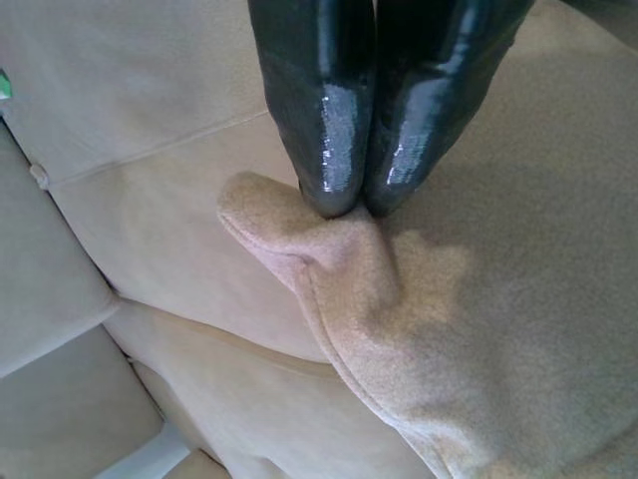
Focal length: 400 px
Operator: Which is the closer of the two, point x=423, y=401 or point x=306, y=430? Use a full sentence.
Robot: Of point x=423, y=401 and point x=306, y=430, the shallower in depth is point x=423, y=401.
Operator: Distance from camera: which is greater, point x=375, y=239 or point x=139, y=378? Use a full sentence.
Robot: Measured from the camera, the farther of point x=375, y=239 and point x=139, y=378 is point x=139, y=378.
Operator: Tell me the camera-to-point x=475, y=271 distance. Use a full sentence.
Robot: Relative to the camera, point x=475, y=271 sits at a depth of 10.0 cm.
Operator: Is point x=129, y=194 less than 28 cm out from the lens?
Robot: No.
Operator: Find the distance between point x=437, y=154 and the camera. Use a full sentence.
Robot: The z-distance from the camera to point x=437, y=154 is 6.8 cm.
